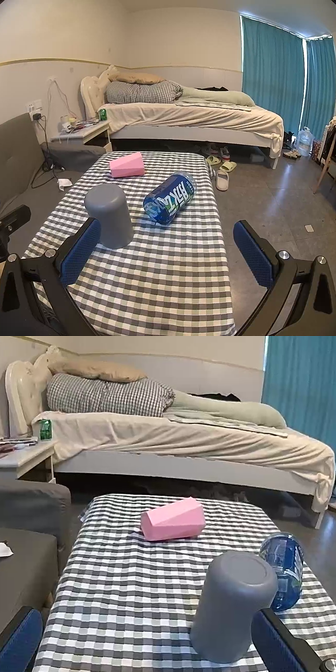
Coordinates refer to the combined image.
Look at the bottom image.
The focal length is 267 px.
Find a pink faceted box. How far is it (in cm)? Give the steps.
Location: (173, 519)
Edges: (140, 527), (204, 514)
Span in the image = sqrt((204 - 140)^2 + (527 - 514)^2) = 65 px
Real span ≈ 11.0 cm
Depth = focal length * real span / span in the image = 267 * 11.0 / 65 = 45.2 cm
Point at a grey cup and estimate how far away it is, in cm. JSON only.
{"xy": [231, 607], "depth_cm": 21.3}
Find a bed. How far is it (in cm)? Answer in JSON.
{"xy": [178, 434], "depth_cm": 143.7}
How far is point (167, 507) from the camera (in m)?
0.44
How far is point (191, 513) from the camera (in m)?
0.44
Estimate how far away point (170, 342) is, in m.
2.32
